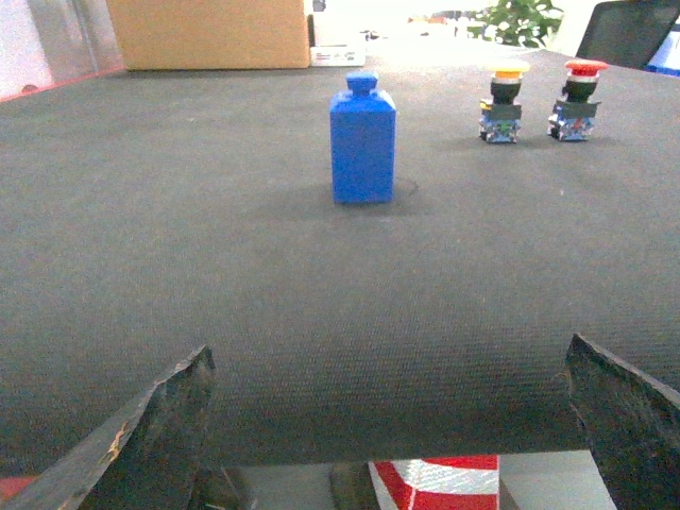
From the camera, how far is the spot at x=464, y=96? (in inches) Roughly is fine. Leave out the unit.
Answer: 28
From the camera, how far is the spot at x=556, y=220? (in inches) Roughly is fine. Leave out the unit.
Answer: 12
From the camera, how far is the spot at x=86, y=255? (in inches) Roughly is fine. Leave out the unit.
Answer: 11
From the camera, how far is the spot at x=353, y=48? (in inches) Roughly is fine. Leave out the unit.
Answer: 42
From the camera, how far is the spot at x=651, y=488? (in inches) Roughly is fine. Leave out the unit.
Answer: 3
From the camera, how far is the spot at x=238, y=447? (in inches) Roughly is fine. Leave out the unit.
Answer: 8
